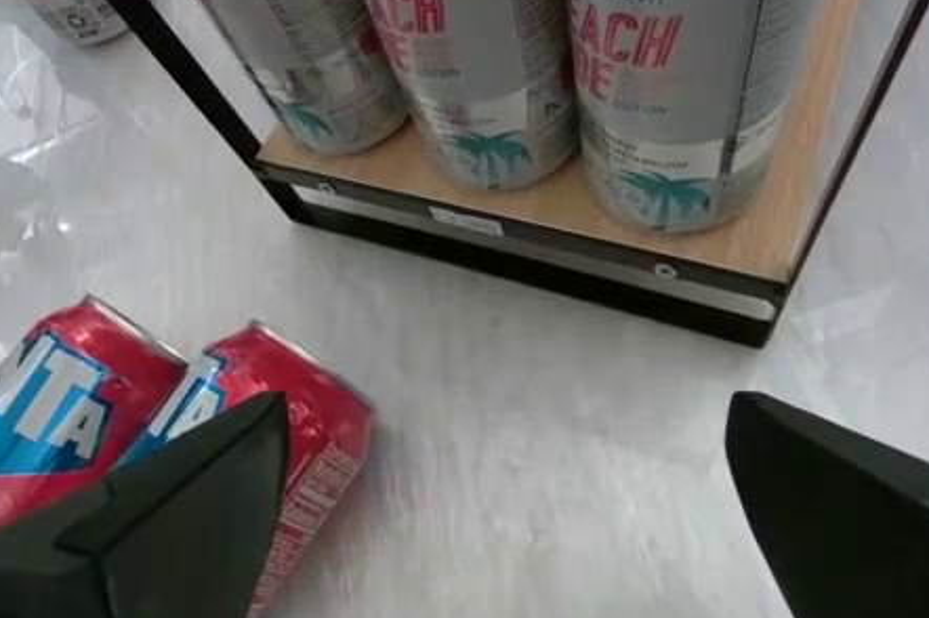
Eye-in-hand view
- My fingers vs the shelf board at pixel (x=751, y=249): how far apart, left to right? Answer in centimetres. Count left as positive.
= -7.9
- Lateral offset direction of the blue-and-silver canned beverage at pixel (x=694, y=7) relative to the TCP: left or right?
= right
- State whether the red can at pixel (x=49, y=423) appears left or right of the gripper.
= left
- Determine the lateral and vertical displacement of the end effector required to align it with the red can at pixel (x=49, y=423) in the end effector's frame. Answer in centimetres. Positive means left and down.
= [13.9, 5.3]
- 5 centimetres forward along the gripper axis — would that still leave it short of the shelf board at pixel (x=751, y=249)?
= yep
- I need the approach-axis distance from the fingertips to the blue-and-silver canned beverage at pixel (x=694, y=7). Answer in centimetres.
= 5.1
